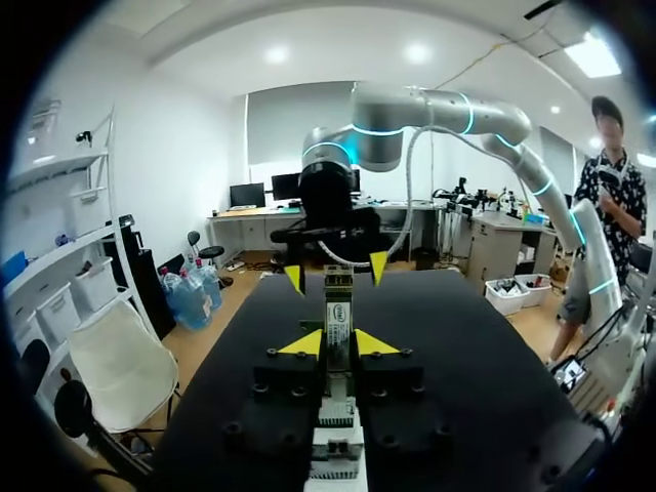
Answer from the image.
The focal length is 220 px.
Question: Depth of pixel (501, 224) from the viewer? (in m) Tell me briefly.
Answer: 1.52 m from the camera.

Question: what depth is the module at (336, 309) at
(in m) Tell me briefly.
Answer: The camera is 0.11 m from the module at (336, 309).

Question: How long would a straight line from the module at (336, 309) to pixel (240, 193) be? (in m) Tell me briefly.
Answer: Straight line: 3.37 m.

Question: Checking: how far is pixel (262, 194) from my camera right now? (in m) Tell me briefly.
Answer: Around 2.98 m.

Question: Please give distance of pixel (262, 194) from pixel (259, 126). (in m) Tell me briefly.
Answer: My estimate is 1.07 m.

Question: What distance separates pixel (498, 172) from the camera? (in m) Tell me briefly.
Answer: Its depth is about 2.52 m.

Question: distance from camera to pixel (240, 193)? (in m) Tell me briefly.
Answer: The depth is 2.99 m.

